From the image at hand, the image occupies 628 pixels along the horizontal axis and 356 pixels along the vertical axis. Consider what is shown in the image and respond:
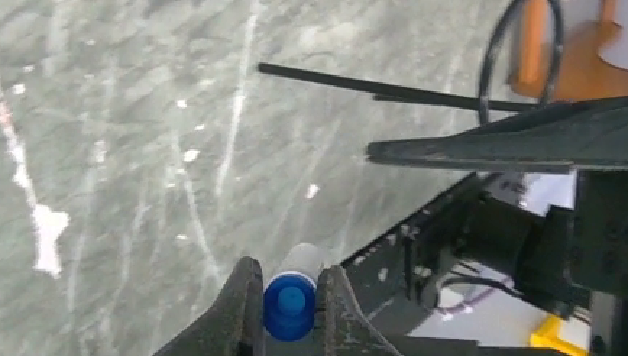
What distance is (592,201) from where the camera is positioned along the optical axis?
182 millimetres

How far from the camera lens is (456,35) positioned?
486 millimetres

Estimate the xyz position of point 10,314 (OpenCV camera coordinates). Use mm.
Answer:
(-138, 62, 284)

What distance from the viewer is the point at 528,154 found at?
0.157 metres

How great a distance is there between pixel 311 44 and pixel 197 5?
0.087 m

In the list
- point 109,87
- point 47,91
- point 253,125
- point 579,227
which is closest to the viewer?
point 579,227

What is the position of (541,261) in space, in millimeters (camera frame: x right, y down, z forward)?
(189, 69, 514)

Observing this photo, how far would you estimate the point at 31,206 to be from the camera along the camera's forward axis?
0.275 m

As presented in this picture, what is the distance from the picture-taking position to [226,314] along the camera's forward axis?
10.3 centimetres

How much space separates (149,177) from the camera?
0.316m

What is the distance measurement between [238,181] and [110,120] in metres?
0.092

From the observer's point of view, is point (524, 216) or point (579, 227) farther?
point (524, 216)

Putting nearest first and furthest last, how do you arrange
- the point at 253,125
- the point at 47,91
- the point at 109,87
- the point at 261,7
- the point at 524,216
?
the point at 47,91, the point at 109,87, the point at 261,7, the point at 253,125, the point at 524,216

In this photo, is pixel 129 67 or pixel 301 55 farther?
pixel 301 55

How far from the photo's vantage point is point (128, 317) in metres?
0.334

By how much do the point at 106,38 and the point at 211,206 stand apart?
0.114 metres

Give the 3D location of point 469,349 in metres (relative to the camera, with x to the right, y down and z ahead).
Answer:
(0.046, 0.051, 0.183)

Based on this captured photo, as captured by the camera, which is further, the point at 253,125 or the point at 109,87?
the point at 253,125

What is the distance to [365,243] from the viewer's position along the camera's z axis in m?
0.483

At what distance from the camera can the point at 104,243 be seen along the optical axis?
31.0 centimetres

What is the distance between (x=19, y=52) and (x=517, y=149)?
0.651ft

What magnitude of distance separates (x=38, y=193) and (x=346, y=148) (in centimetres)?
21.2

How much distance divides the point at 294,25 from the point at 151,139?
107mm
